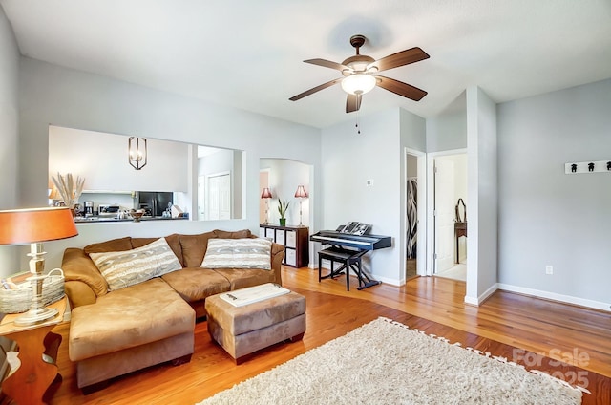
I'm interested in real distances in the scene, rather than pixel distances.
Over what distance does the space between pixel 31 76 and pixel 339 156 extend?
4117 millimetres

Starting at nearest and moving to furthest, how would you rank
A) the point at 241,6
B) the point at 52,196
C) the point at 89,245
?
the point at 241,6 → the point at 89,245 → the point at 52,196

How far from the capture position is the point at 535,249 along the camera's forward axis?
380cm

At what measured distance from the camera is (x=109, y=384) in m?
1.95

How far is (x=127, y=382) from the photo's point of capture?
6.50 ft

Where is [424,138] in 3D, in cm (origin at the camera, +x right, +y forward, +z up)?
(205, 484, 111)

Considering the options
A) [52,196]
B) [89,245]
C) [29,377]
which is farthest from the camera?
[52,196]

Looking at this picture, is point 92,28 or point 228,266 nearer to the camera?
point 92,28

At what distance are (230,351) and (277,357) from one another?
1.25 feet

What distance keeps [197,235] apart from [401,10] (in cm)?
329

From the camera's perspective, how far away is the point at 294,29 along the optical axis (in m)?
2.29

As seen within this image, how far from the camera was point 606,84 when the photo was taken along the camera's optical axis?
3.31m

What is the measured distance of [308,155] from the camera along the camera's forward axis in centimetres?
524

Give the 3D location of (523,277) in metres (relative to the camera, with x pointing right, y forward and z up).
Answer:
(3.03, 3.90, -1.04)

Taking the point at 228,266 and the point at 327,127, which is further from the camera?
the point at 327,127

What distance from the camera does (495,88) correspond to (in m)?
3.52

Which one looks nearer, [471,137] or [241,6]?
[241,6]

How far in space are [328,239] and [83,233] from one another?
10.3 feet

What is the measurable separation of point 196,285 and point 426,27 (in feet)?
10.3

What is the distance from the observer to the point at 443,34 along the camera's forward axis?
2361mm

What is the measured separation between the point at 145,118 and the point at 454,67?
359 centimetres

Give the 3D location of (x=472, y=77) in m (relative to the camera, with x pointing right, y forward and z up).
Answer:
(1.91, 3.22, 1.43)

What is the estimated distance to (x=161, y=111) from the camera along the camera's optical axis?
140 inches
